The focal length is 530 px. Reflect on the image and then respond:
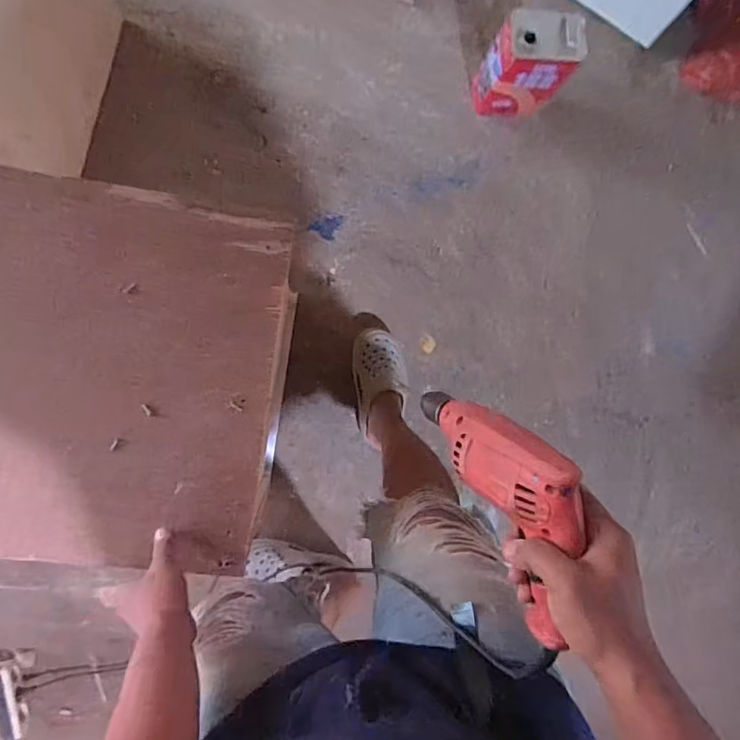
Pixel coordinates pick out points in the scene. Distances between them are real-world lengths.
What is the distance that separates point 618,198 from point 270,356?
4.055ft

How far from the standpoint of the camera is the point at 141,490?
67.5 centimetres

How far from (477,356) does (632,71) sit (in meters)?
0.96

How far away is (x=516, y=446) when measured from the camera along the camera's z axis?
0.43m

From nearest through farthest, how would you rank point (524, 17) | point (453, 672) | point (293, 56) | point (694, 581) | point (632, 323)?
1. point (453, 672)
2. point (524, 17)
3. point (293, 56)
4. point (632, 323)
5. point (694, 581)

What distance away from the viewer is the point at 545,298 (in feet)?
4.65

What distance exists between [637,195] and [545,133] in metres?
0.31

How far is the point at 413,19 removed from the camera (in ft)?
4.52

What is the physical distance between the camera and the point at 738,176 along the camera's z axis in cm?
149.6

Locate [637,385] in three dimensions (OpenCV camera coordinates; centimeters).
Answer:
(73.4, 4.4, 145.8)

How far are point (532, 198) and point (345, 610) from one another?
1.14 meters

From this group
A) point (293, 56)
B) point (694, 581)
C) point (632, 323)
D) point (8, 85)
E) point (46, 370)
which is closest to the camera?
point (46, 370)

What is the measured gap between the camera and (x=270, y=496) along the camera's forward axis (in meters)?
1.25

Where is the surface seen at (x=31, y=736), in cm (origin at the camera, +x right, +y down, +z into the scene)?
(-79.4, 86.0, 124.5)

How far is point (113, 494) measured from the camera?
66.8 cm

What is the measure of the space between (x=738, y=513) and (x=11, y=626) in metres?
2.01

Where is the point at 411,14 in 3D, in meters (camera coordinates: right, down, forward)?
(0.108, -0.921, 1.376)

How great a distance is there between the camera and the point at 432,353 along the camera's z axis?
1.34 meters

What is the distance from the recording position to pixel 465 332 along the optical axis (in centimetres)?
137.9

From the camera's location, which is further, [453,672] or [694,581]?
[694,581]

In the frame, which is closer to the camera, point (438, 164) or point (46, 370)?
point (46, 370)

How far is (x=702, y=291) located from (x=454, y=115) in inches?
32.70

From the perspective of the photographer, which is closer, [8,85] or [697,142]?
[8,85]
